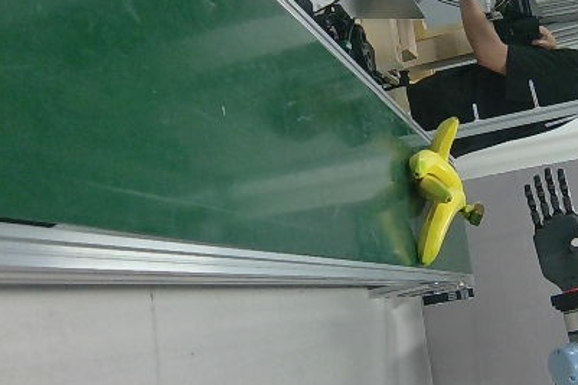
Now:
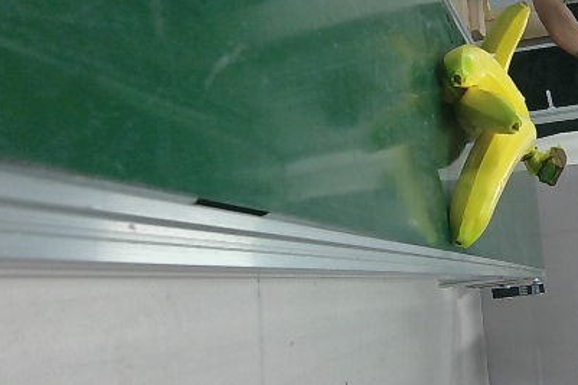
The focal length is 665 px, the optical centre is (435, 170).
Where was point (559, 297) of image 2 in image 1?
[493, 301]
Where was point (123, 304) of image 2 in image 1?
[2, 321]
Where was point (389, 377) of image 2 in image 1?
[310, 384]
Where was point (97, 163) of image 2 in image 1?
out of view
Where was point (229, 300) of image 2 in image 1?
[120, 315]
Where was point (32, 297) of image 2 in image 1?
out of view
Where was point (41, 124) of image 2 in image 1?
out of view
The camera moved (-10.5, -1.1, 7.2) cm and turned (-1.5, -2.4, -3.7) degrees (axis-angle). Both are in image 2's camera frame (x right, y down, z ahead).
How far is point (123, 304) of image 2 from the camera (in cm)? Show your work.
Same point in image 1: (2, 321)
Lens distortion: small
Without the rotation = (2, 321) rotated by (1.5, 2.4, 3.7) degrees = (35, 273)
Disparity in x = 35 - 123 = -88 px
Pixels from centre = 35 - 435 = -400 px
Depth = (focal length * move right - pixels from centre * move ahead) / disparity = (665 * (-10.5) - (-400) * 7.2) / (-88) = (-6982.5 - (-2880)) / (-88) = -4102.5 / (-88) = 46.6 cm
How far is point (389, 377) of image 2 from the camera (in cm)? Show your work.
Same point in image 1: (310, 384)
Lens distortion: small
Without the rotation = (310, 384) rotated by (1.5, 2.4, 3.7) degrees = (327, 356)
Disparity in x = 327 - 389 = -62 px
Pixels from centre = 327 - 435 = -108 px
Depth = (focal length * move right - pixels from centre * move ahead) / disparity = (665 * (-10.5) - (-108) * 7.2) / (-62) = (-6982.5 - (-777.6)) / (-62) = -6204.9 / (-62) = 100.1 cm
